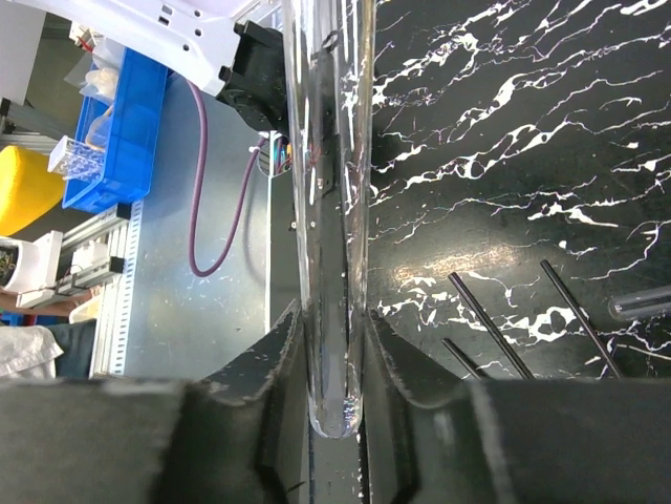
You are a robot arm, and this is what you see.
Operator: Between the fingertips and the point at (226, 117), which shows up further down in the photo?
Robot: the fingertips
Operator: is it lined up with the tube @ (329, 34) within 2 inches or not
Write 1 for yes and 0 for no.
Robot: 0
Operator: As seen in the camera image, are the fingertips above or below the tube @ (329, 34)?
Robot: below
